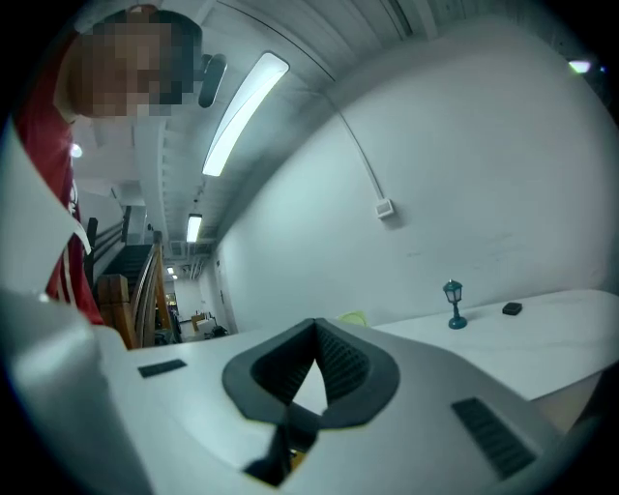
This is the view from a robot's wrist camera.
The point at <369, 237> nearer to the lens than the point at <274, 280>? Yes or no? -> yes
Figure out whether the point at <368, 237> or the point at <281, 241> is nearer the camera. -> the point at <368, 237>
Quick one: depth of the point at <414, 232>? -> 63.0cm
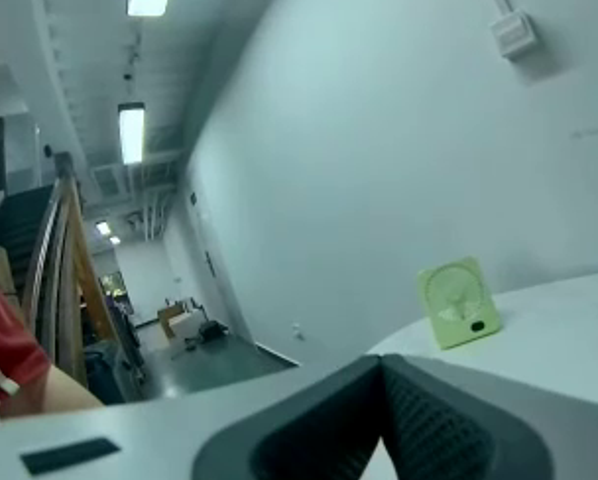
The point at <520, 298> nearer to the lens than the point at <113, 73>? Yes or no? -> yes
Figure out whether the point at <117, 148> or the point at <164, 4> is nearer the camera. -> the point at <164, 4>
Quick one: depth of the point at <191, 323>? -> 517.0cm
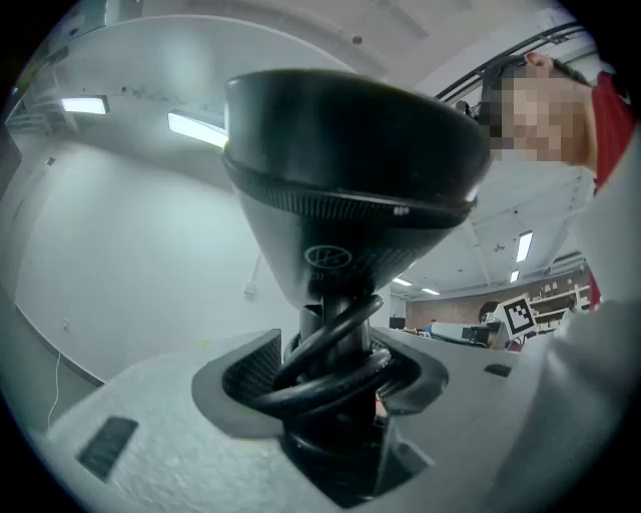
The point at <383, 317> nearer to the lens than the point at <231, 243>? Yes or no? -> no
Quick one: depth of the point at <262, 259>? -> 136.9cm
